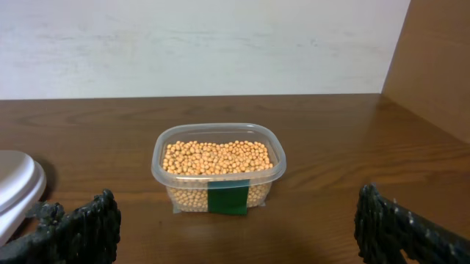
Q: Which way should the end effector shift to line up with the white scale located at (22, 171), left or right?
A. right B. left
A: B
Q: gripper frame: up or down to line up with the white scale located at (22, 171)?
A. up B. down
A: B
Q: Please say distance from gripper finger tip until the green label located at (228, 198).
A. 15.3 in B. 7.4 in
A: B
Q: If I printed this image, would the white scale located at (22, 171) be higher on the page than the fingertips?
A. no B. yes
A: B
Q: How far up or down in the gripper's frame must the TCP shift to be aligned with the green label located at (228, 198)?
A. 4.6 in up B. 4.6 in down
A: B
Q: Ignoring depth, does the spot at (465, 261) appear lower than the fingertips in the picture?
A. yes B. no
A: A
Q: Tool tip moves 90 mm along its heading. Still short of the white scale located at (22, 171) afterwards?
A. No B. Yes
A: B
